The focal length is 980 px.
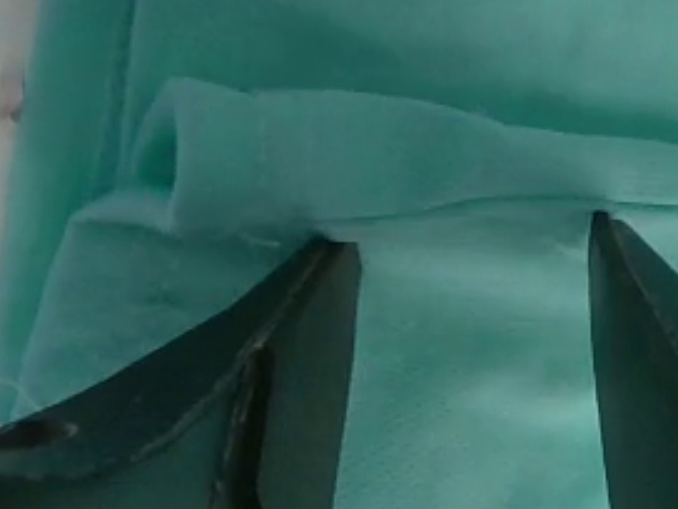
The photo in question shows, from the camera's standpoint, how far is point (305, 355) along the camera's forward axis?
111 mm

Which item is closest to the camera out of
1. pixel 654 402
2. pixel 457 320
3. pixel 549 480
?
pixel 654 402

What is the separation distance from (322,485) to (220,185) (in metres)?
0.043

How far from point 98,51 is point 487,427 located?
9.9 centimetres

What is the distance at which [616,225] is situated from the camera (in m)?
0.140

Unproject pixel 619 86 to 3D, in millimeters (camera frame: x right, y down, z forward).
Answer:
(44, -26, 149)

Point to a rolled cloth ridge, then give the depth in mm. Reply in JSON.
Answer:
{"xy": [415, 178], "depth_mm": 148}

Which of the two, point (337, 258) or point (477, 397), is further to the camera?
point (477, 397)

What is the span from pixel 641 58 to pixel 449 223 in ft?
0.131

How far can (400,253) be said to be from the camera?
0.516ft

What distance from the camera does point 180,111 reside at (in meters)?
0.132

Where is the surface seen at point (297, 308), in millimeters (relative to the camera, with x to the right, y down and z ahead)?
(-4, 6, 111)

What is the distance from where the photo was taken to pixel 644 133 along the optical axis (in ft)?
0.511

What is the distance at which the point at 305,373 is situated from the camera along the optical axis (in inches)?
4.36

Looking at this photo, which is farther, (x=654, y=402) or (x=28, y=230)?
(x=28, y=230)

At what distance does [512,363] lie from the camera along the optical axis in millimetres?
177

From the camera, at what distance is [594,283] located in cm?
14.0

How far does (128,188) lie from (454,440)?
0.261ft
